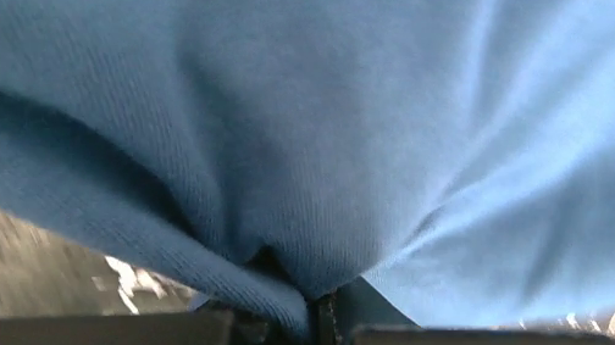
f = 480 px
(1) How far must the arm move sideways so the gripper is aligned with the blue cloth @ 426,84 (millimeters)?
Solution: Maybe 33 mm to the right.
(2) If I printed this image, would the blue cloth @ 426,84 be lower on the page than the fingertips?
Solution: No.
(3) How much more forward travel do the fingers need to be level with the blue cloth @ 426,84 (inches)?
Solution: 1 in along the approach axis.
